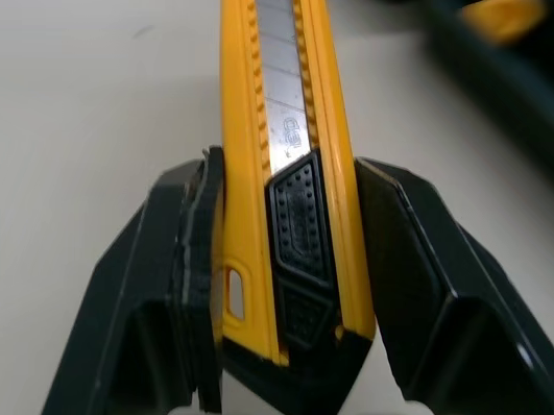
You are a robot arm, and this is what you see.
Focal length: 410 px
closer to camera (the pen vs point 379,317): Not visible.
